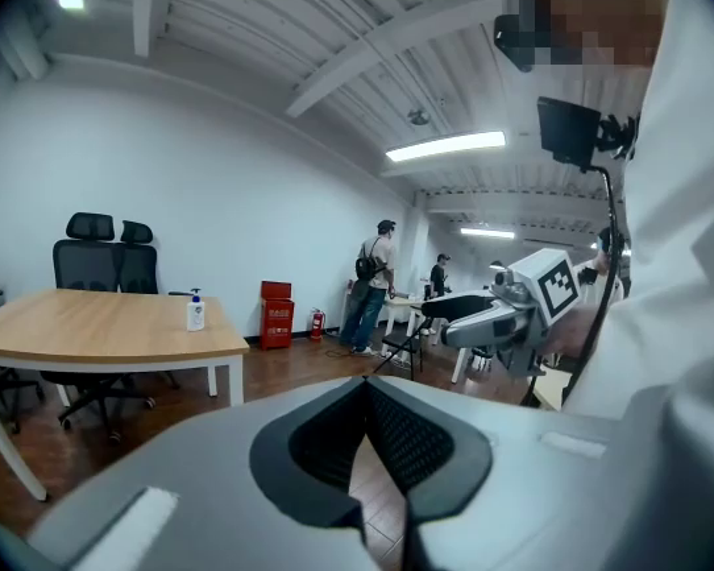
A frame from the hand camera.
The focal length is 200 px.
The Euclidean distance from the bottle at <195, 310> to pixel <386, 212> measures 287 centimeters.
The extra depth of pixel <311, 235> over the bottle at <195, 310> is 157 centimeters.
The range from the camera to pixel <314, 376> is 158 centimeters.
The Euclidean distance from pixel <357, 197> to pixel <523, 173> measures 233 centimeters.
